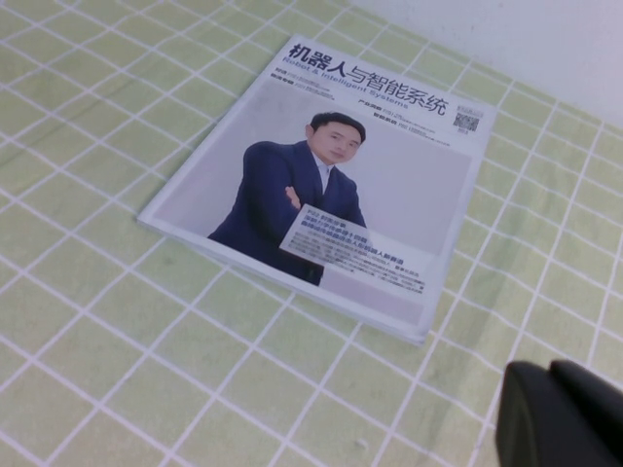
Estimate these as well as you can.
- Depth estimate for the spot at (162,180), please. Report lengths in cm. Leave out the unit.
= 44.2
- Depth estimate for the spot at (213,413), please. Report lengths in cm. Leave out the unit.
= 33.9
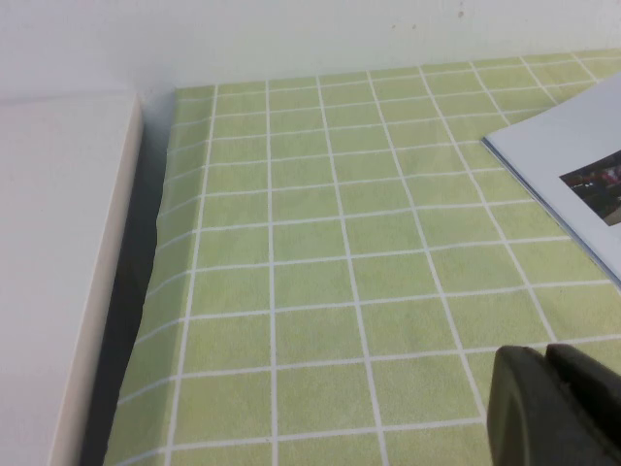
- Depth estimate for the spot at (455,34), please. Report lengths in cm. Leave out the unit.
= 56.4
- Depth estimate for the spot at (350,214), please. Report lengths in cm. Leave out the unit.
= 40.8
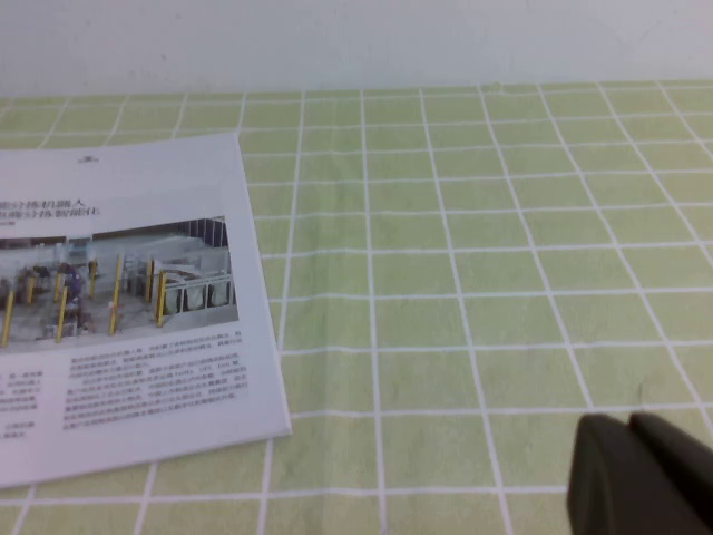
- Depth estimate for the spot at (624,467), please. Report lengths in cm. Leave out the unit.
= 9.5
- Depth estimate for the spot at (354,363), please. Report lengths in cm. Leave out the unit.
= 33.2
